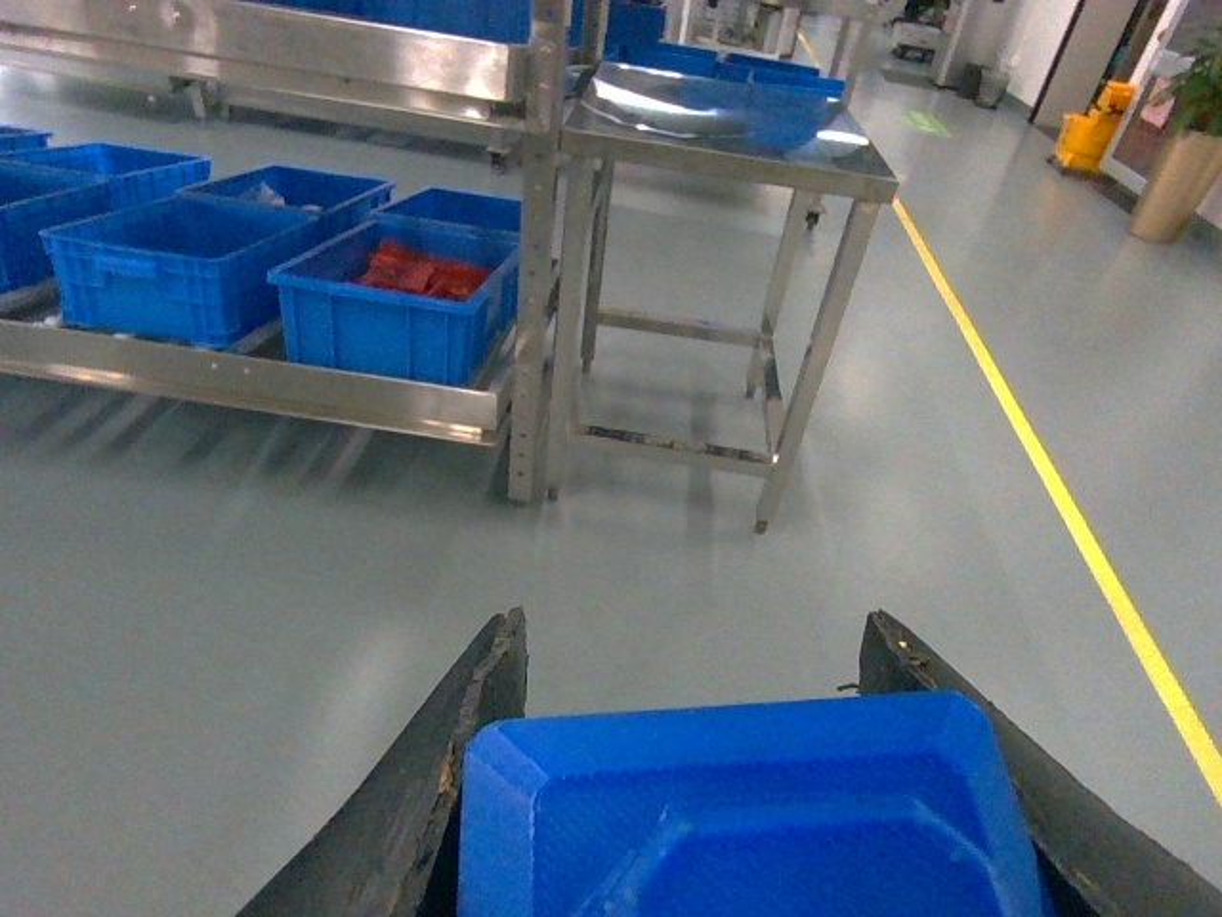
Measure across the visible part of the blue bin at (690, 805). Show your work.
True span ~ 4.7 cm
Edge pixels: (463, 805), (1016, 805)
Apparent span = 1016 - 463 = 553 px
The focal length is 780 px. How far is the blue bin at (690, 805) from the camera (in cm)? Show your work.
Depth = focal length * true span / apparent span = 780 * 4.7 / 553 = 6.6 cm
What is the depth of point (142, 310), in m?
1.309
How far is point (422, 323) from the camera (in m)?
1.274
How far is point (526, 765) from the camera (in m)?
0.067
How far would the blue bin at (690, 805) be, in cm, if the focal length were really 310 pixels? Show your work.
Depth = focal length * true span / apparent span = 310 * 4.7 / 553 = 2.6 cm
